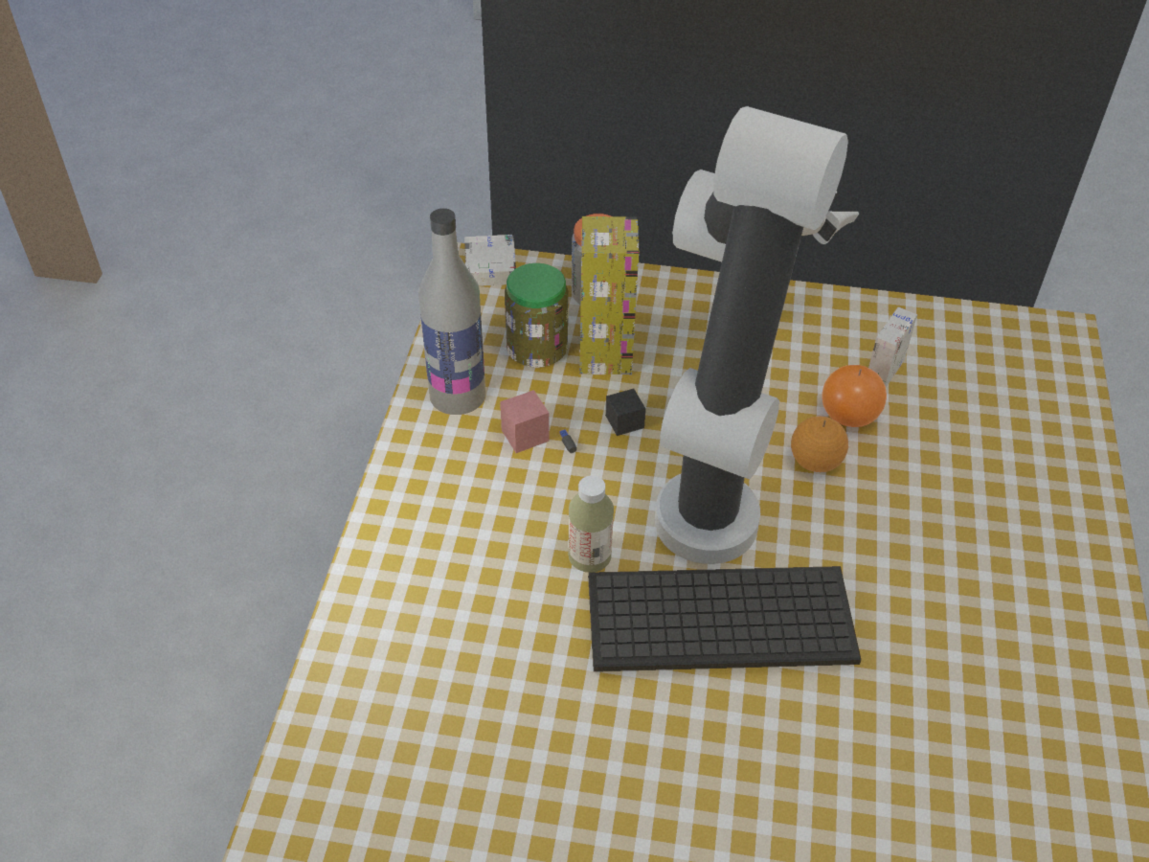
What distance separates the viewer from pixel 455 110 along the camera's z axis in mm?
3319

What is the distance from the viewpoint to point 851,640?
1429 mm

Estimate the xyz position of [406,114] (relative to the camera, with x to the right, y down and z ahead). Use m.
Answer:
(-0.440, -0.829, 3.305)

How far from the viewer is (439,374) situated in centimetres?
162.9

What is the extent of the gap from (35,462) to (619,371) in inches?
53.47

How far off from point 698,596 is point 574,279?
547 mm

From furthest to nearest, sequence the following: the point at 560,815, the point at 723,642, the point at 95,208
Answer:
the point at 95,208 → the point at 723,642 → the point at 560,815

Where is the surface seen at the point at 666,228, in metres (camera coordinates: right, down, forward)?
(0.165, -0.361, 2.246)

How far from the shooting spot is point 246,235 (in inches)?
116.62

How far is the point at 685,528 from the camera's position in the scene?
1510 mm

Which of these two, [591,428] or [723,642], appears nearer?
[723,642]

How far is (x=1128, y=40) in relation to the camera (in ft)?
6.087

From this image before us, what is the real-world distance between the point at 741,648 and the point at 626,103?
3.366 feet

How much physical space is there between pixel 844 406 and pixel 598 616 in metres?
0.439

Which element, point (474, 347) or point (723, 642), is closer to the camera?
point (723, 642)

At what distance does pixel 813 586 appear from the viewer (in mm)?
1475

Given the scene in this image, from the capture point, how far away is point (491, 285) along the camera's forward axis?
1857 millimetres
